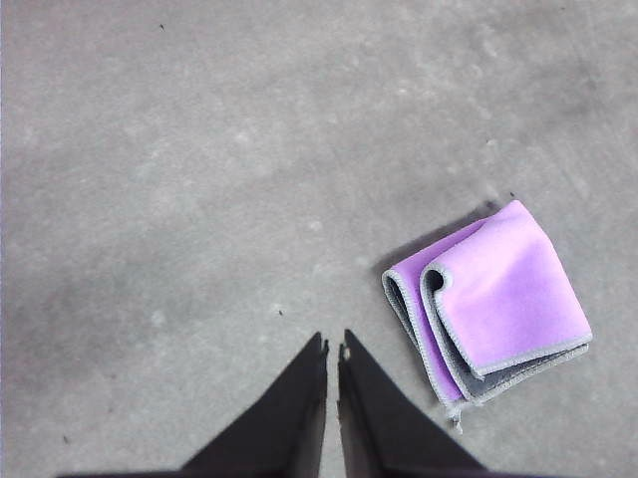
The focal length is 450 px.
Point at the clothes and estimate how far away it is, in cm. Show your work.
Location: (493, 304)
Edge pixels: (450, 235), (524, 378)
Size in the image = √((524 − 450)² + (378 − 235)²) = 161 px
Actual size ≈ 11.9 cm
Distance = focal length × actual size / size in the image = 450 × 11.9 / 161 = 33.3 cm
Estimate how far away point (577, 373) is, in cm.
35.6
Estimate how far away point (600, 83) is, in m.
0.447
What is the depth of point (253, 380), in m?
0.306
